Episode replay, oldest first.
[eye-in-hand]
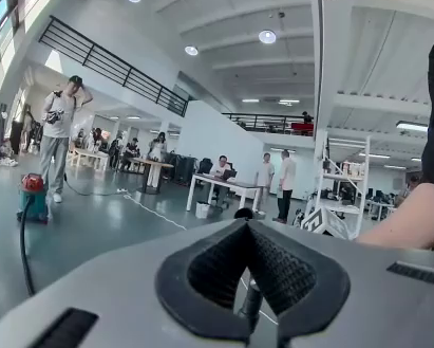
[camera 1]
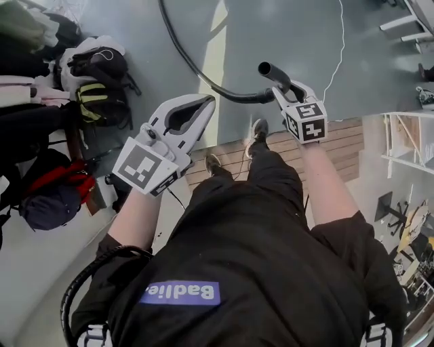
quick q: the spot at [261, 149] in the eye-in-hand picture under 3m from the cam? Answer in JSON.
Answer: {"estimate": false}
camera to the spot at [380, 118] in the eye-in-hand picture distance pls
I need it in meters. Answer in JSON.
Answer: {"estimate_m": 2.24}
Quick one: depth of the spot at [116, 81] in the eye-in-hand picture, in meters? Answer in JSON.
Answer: {"estimate_m": 4.50}
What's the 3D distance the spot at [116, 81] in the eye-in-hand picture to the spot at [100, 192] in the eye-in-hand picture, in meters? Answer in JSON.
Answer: {"estimate_m": 3.86}
